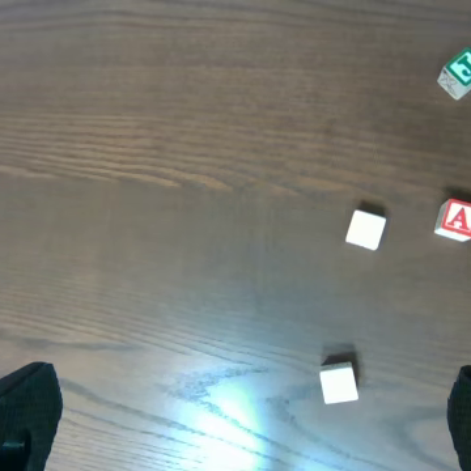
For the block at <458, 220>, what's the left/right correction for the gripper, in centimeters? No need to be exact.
Right 19 centimeters.
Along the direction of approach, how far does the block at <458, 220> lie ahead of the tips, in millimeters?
Approximately 283 millimeters.
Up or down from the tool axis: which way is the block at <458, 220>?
Down.
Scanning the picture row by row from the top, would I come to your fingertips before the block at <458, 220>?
No.
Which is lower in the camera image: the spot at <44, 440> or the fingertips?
The spot at <44, 440>.
